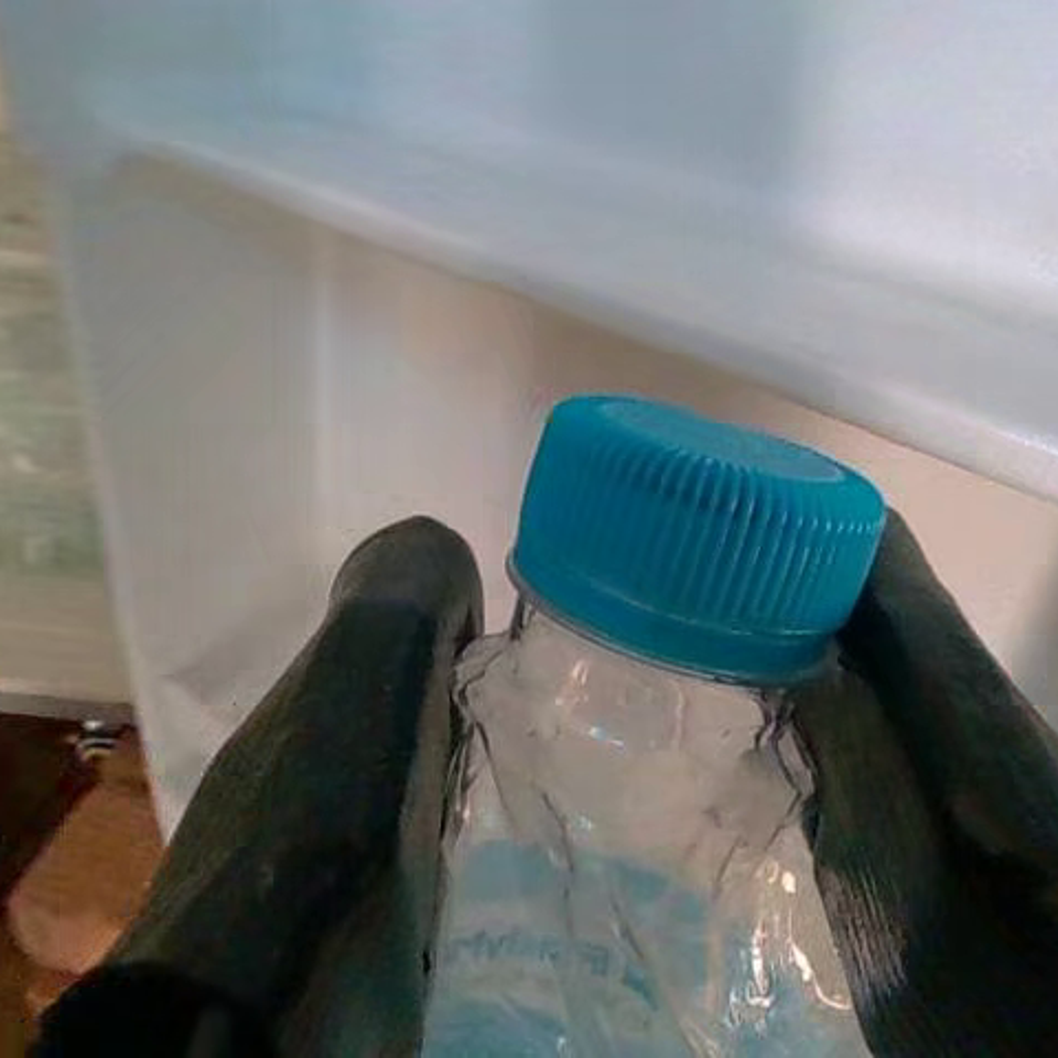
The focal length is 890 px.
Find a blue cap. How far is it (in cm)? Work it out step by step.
Location: (708, 545)
Edges: (526, 494), (858, 591)
Apparent size = √((858 − 526)² + (591 − 494)²) = 346 px
Real size ≈ 2.8 cm
Depth = focal length × real size ÷ apparent size = 890 × 2.8 ÷ 346 = 7.2 cm
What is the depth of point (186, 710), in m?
0.335
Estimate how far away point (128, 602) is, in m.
0.312
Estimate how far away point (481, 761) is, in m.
0.079
